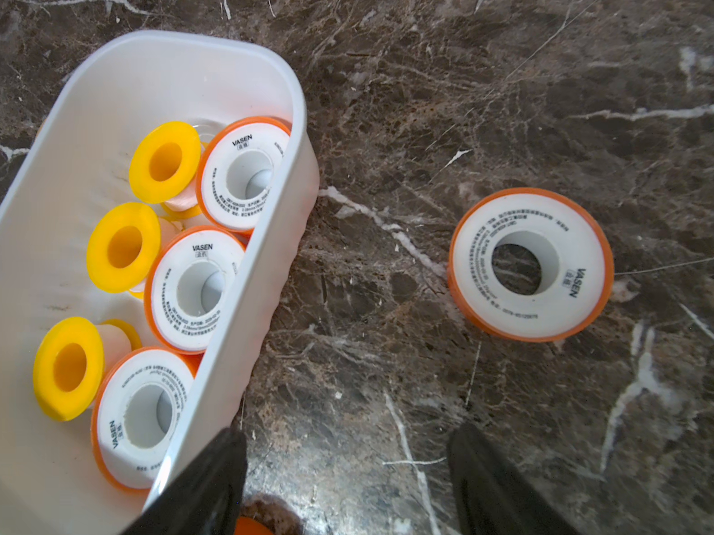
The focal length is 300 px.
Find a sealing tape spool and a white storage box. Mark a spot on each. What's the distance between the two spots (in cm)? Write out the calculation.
Sealing tape spool: at (533, 218), depth ≈ 15.3 cm
White storage box: at (10, 463), depth ≈ 16.1 cm
Offset in the image plane ≈ 29.9 cm
Depth offset = 16.1 - 15.3 = 0.8 cm
Distance = √(offset in the image plane² + depth offset²) = √(29.9² + 0.8²) = 29.9 cm
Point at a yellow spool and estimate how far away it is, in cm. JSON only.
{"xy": [82, 348], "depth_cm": 19.6}
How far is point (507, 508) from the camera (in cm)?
6.3
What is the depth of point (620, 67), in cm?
18.2
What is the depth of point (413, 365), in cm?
17.2
